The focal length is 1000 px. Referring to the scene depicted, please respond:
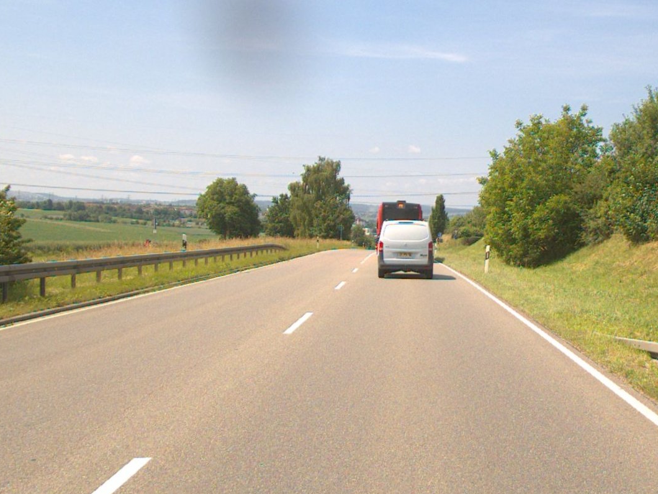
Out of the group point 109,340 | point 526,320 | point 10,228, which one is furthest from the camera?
point 10,228

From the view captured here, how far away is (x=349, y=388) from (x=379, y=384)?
0.40 meters

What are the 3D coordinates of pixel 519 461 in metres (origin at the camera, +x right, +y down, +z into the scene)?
(1.28, 1.37, 6.67)

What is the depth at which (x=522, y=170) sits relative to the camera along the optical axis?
161 ft

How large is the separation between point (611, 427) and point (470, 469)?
1907 mm

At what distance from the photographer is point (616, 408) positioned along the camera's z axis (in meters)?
8.54

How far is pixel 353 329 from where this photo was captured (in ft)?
51.5

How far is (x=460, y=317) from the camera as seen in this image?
17.9 metres

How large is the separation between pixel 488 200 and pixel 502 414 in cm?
4324

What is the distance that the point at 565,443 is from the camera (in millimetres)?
7194

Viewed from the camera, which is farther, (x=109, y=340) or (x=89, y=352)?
(x=109, y=340)

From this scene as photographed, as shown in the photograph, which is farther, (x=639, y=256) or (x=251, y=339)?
(x=639, y=256)

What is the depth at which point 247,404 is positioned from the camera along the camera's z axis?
29.1 feet

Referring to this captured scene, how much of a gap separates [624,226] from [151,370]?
30.0 meters

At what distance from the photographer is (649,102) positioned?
49.7m

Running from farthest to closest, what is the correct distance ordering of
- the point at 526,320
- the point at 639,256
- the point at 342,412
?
the point at 639,256 > the point at 526,320 > the point at 342,412

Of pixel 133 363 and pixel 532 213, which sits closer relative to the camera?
pixel 133 363

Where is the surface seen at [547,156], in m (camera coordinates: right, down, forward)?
(10.78, -4.22, 48.67)

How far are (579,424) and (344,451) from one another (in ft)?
6.96

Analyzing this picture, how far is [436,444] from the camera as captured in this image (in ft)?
23.6

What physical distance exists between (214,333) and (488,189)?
3740 cm

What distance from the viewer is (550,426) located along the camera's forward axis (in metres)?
7.88

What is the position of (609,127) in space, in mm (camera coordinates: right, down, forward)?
(14684, -5995, 51344)
